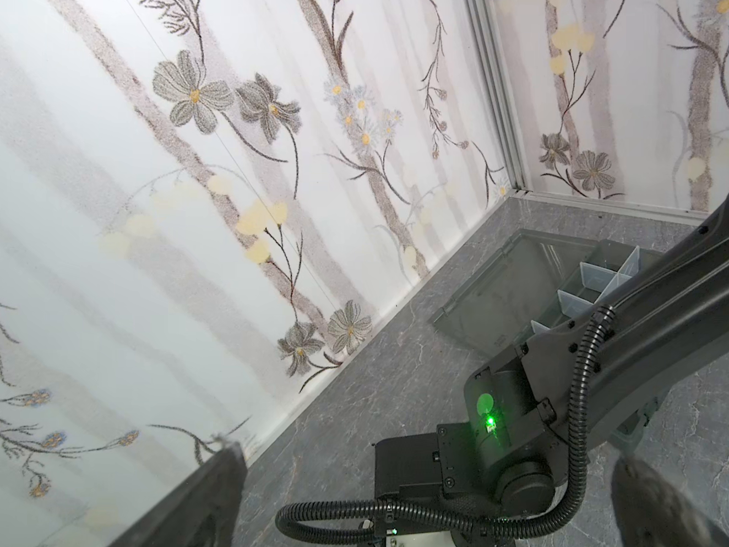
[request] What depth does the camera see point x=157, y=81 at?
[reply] About 21 in from the camera.
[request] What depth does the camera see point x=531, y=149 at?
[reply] About 34 in from the camera.
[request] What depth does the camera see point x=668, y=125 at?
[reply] About 23 in from the camera.
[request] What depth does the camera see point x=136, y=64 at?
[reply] About 20 in from the camera.
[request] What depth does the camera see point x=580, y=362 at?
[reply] About 8 in from the camera.
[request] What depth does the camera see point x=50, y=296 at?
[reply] About 21 in from the camera.
